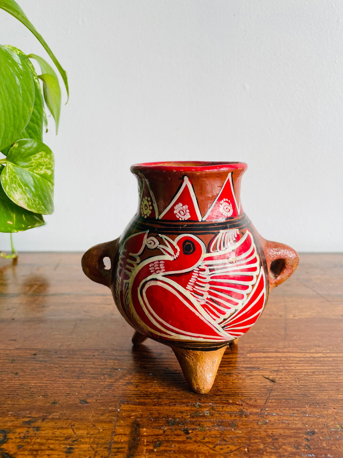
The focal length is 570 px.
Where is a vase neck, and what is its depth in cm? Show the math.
Pixel: (190, 193)
Edge pixels: (139, 193), (240, 193)
Span in pixels = 240 - 139 = 101 px
Physical span ≈ 6.5 cm
Distance = focal length × physical span / span in pixels = 570 × 6.5 / 101 = 36.7 cm
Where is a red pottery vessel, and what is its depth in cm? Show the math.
Pixel: (191, 264)
Edge pixels: (182, 163), (202, 392)
Span in pixels = √((202 - 182)² + (392 - 163)²) = 230 px
Physical span ≈ 14.7 cm
Distance = focal length × physical span / span in pixels = 570 × 14.7 / 230 = 36.4 cm
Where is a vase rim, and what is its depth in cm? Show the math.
Pixel: (188, 166)
Edge pixels: (130, 168), (247, 165)
Span in pixels = √((247 - 130)² + (168 - 165)²) = 117 px
Physical span ≈ 7.5 cm
Distance = focal length × physical span / span in pixels = 570 × 7.5 / 117 = 36.5 cm
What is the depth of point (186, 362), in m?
0.378
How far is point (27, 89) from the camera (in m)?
0.330
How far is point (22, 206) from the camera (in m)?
0.371
